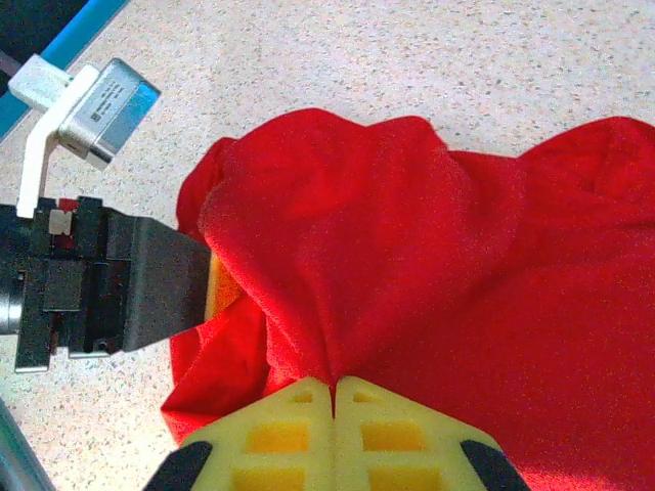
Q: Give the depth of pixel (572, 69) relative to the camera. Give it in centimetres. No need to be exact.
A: ~28cm.
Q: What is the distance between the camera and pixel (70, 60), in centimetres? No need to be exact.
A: ~48cm.
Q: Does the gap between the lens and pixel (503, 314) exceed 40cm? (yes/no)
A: No.
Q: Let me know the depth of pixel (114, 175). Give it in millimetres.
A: ~379mm.
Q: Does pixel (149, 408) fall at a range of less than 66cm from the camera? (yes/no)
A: Yes.
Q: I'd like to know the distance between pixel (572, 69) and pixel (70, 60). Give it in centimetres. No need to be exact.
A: ~53cm.
